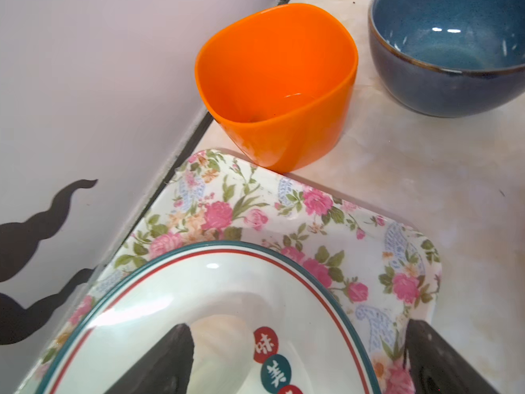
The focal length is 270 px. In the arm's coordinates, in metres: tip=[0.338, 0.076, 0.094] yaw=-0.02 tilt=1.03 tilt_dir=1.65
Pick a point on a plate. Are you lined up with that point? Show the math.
Plate: at (309, 391)
Going straight down, the gripper lands at: (313, 349)
Error right in the picture ≈ -0.004 m
Error up in the picture ≈ -0.018 m
Picture right, in the arm's axes = (cos(yaw), sin(yaw)) = (cos(-0.02), sin(-0.02)) = (1.000, -0.020)
Picture up, in the arm's axes = (-sin(yaw), cos(yaw)) = (0.020, 1.000)
Move = error right × picture right + error up × picture up = -0.004 × (1.000, -0.020) + (-0.018) × (0.020, 1.000) = (-0.004, -0.018) m
Goal = tip + move = (0.338, 0.076) + (-0.004, -0.018) = (0.334, 0.058) m
Length of the move = √((-0.004)² + (-0.018)²) = 0.018 m
Lined up (within 0.02 m)? 0.018 < 0.02, so yes
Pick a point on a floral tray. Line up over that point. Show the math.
Floral tray: at (372, 260)
Going straight down, the gripper lands at: (313, 349)
Error right in the picture ≈ 0.042 m
Error up in the picture ≈ 0.051 m
Picture right, in the arm's axes = (cos(yaw), sin(yaw)) = (cos(-0.02), sin(-0.02)) = (1.000, -0.020)
Picture up, in the arm's axes = (-sin(yaw), cos(yaw)) = (0.020, 1.000)
Move = error right × picture right + error up × picture up = 0.042 × (1.000, -0.020) + 0.051 × (0.020, 1.000) = (0.043, 0.050) m
Goal = tip + move = (0.338, 0.076) + (0.043, 0.050) = (0.381, 0.126) m
Length of the move = √(0.043² + 0.050²) = 0.066 m
Lined up before the move (within 0.02 m)? 0.066 ≥ 0.02, so no
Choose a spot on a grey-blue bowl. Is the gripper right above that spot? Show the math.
Grey-blue bowl: at (472, 28)
Going straight down, the gripper lands at: (313, 349)
Error right in the picture ≈ 0.154 m
Error up in the picture ≈ 0.235 m
Picture right, in the arm's axes = (cos(yaw), sin(yaw)) = (cos(-0.02), sin(-0.02)) = (1.000, -0.020)
Picture up, in the arm's axes = (-sin(yaw), cos(yaw)) = (0.020, 1.000)
Move = error right × picture right + error up × picture up = 0.154 × (1.000, -0.020) + 0.235 × (0.020, 1.000) = (0.159, 0.232) m
Goal = tip + move = (0.338, 0.076) + (0.159, 0.232) = (0.497, 0.308) m
Length of the move = √(0.159² + 0.232²) = 0.281 m
Lined up (within 0.02 m)? 0.281 ≥ 0.02, so no
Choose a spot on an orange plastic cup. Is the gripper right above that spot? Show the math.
Orange plastic cup: at (274, 67)
Going straight down, the gripper lands at: (313, 349)
Error right in the picture ≈ -0.025 m
Error up in the picture ≈ 0.212 m
Picture right, in the arm's axes = (cos(yaw), sin(yaw)) = (cos(-0.02), sin(-0.02)) = (1.000, -0.020)
Picture up, in the arm's axes = (-sin(yaw), cos(yaw)) = (0.020, 1.000)
Move = error right × picture right + error up × picture up = -0.025 × (1.000, -0.020) + 0.212 × (0.020, 1.000) = (-0.021, 0.212) m
Goal = tip + move = (0.338, 0.076) + (-0.021, 0.212) = (0.317, 0.288) m
Length of the move = √((-0.021)² + 0.212²) = 0.213 m
Lined up (within 0.02 m)? 0.213 ≥ 0.02, so no
